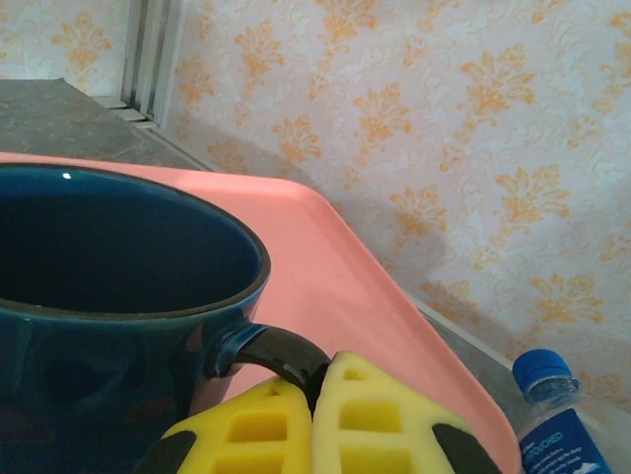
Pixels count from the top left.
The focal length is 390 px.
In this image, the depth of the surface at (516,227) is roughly 323 mm.
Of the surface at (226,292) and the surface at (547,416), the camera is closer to the surface at (226,292).
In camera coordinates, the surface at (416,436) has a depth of 60 mm.
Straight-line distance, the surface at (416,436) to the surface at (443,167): 307 mm.
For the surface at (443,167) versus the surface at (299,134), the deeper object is the surface at (299,134).
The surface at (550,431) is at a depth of 189 mm.
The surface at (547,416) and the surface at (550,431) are 8 mm apart.
